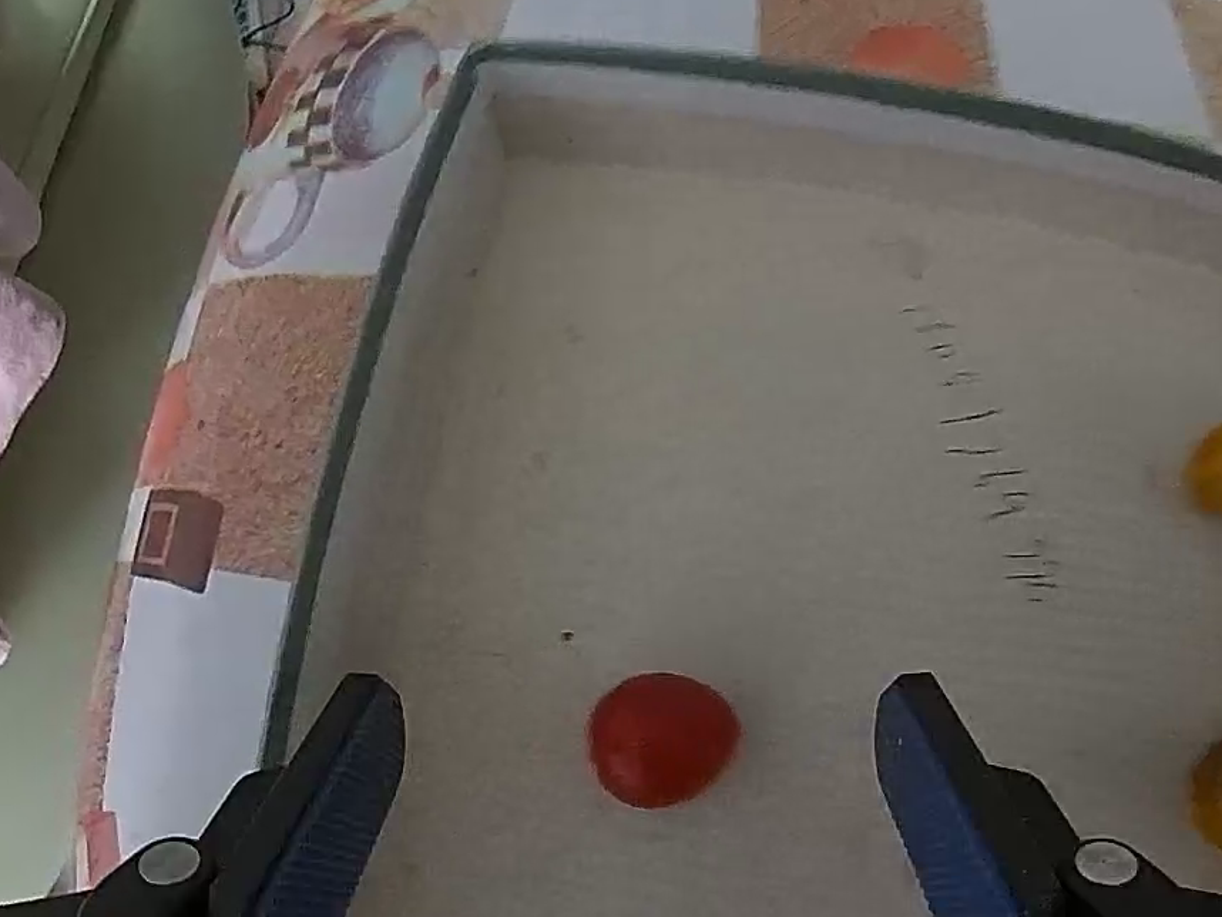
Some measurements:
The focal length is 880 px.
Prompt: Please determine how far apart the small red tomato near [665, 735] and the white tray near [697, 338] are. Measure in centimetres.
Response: 7.8

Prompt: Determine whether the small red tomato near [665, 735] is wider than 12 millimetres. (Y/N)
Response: Y

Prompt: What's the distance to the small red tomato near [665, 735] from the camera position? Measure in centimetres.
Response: 13.1

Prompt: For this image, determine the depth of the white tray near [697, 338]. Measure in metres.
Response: 0.172

